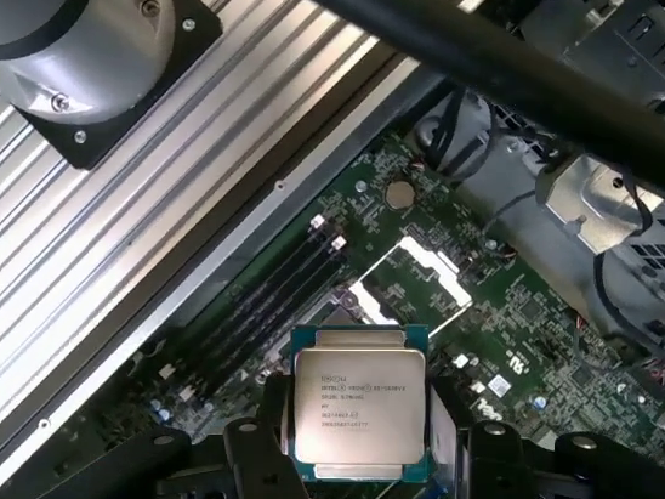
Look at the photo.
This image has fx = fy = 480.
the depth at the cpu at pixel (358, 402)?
15.2 cm

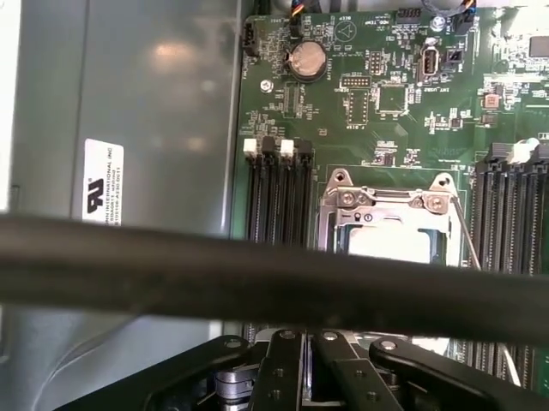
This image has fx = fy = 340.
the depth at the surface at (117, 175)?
10.0 cm

